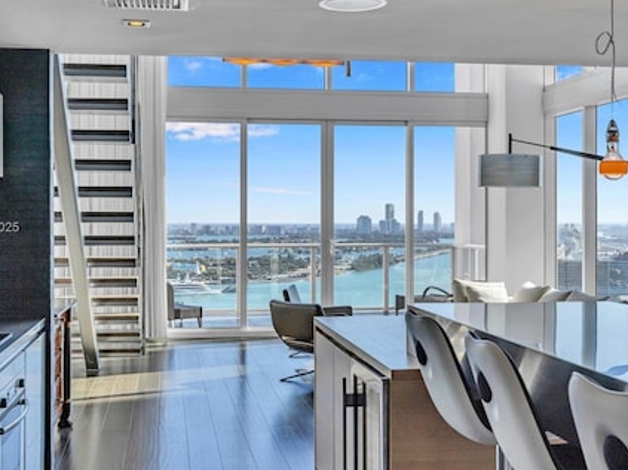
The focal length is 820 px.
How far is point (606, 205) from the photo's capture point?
935cm

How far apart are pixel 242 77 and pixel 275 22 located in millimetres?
6449

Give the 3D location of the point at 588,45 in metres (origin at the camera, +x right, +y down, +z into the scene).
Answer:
(1.64, -1.14, 4.91)

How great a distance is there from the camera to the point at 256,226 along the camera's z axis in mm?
10601

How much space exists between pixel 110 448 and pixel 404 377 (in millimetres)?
2800

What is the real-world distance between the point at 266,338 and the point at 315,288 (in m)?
1.04

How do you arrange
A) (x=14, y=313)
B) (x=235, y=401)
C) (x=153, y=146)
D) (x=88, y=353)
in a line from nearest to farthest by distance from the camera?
1. (x=14, y=313)
2. (x=235, y=401)
3. (x=88, y=353)
4. (x=153, y=146)

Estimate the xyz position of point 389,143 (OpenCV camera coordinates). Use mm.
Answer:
(1018, -1238, 11011)

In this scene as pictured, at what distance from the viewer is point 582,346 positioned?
8.71 ft

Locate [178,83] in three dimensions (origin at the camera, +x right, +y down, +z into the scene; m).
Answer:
(-1.72, -1.93, 10.37)

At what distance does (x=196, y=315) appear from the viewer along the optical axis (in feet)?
33.7

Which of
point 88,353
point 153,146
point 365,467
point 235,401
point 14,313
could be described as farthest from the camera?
point 153,146

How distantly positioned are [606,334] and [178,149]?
26.5 ft

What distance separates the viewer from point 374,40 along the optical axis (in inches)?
185

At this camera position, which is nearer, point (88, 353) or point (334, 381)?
point (334, 381)

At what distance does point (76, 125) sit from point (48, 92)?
282 centimetres

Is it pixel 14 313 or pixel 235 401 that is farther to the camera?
pixel 235 401

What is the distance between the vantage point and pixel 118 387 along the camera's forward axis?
7.30 m

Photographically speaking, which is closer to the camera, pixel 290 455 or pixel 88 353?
pixel 290 455

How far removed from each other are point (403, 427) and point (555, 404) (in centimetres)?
79

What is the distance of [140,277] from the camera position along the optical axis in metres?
8.92

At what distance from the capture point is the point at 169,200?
10.4 m

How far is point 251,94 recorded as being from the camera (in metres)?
10.5
